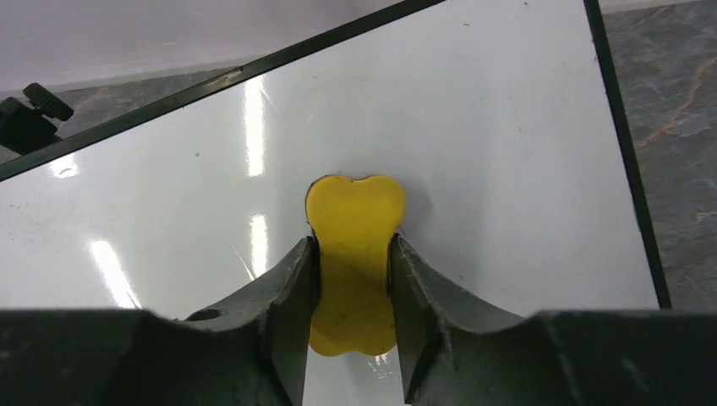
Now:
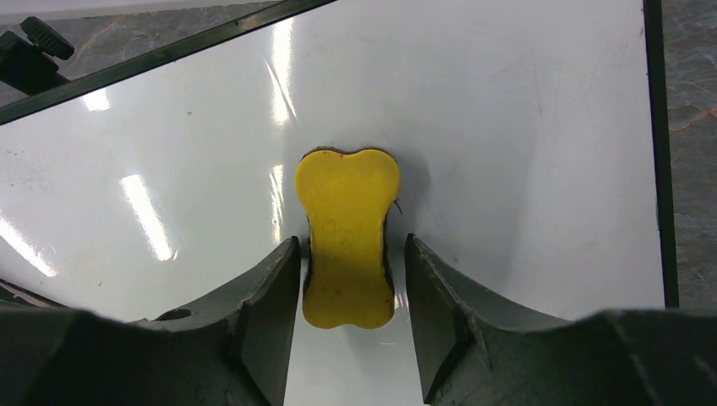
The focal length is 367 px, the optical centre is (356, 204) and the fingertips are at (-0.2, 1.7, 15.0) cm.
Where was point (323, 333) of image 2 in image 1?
[328, 362]
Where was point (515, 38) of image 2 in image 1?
[490, 69]
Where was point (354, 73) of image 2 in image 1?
[352, 108]
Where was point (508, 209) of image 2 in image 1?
[503, 224]
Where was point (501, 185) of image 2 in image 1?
[496, 202]
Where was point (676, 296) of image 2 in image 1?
[667, 298]
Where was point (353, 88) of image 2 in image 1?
[351, 121]
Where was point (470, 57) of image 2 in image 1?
[453, 88]
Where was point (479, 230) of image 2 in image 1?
[480, 246]
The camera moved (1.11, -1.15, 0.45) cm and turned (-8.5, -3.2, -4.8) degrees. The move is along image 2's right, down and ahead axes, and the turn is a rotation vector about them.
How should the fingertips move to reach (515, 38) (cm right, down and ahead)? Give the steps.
In image 1: (490, 69)
Lens distortion: small
Corrected for the turn = (490, 69) rotated by (8.5, 3.2, 4.8) degrees = (538, 13)
Parallax in y = 13 − 38 = -25 px
Pixels from centre = 13 − 204 = -191 px
Depth = (focal length × move down − pixels from centre × move ahead) / parallax = (367 × (-1.15) − (-191) × 0.45) / (-25) = (-422.05 − (-85.95)) / (-25) = -336.1 / (-25) = 13.4 cm
Right of the camera = (x − centre x) × depth / focal length = (515 − 356) × 13.4 / 367 = 5.8 cm
Down from the camera = (y − centre y) × depth / focal length = (38 − 204) × 13.4 / 367 = -6.1 cm
Offset = (right, down, depth) − fingertips = (5.8, -6.1, 13.4) − (-0.2, 1.7, 15.0) = (6.0, -7.8, -1.6) cm
Between the fingers? no
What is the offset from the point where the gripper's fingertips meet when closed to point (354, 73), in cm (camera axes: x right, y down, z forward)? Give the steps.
In image 1: (352, 108)
Lens distortion: small
Corrected for the turn = (352, 108) rotated by (8.5, 3.2, 4.8) degrees = (384, 48)
Parallax in x = 384 − 354 = 30 px
Pixels from centre = 384 − 356 = 28 px
Depth = (focal length × move right − pixels from centre × move ahead) / parallax = (367 × 1.11 − 28 × 0.45) / 30 = (407.37 − 12.6) / 30 = 394.77 / 30 = 13.2 cm
Right of the camera = (x − centre x) × depth / focal length = (354 − 356) × 13.2 / 367 = -0.1 cm
Down from the camera = (y − centre y) × depth / focal length = (73 − 204) × 13.2 / 367 = -4.7 cm
Offset = (right, down, depth) − fingertips = (-0.1, -4.7, 13.2) − (-0.2, 1.7, 15.0) = (0.1, -6.4, -1.8) cm
Between the fingers? no
